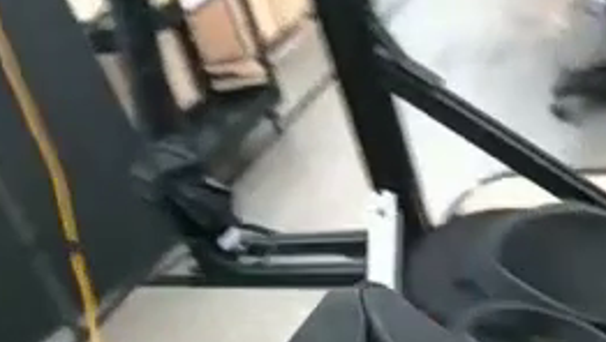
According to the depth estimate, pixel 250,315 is 2.21 m from the camera.
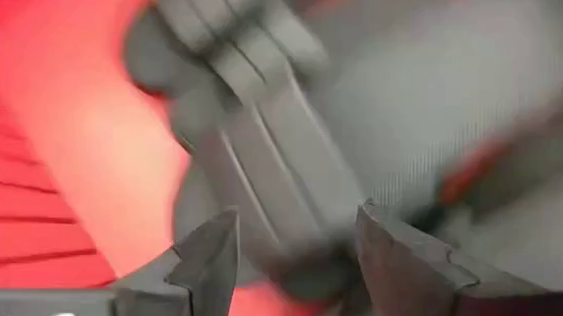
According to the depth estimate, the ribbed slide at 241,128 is 0.20 m from the camera.
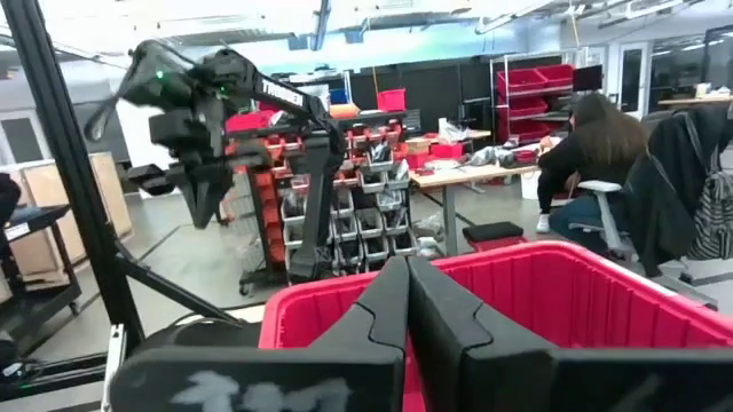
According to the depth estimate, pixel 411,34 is 5.27 m from the camera.
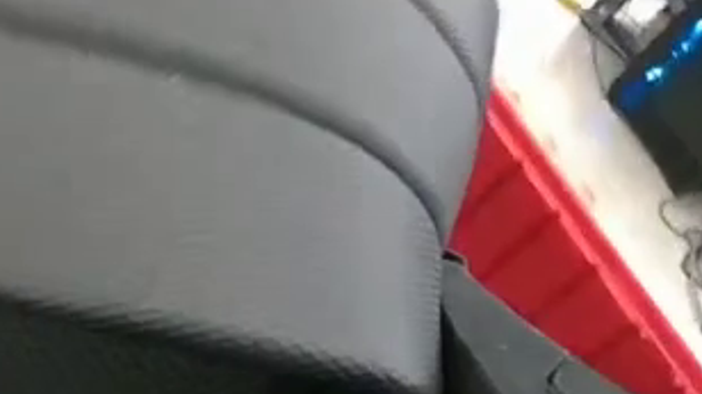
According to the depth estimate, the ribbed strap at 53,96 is 0.07 m from the camera.
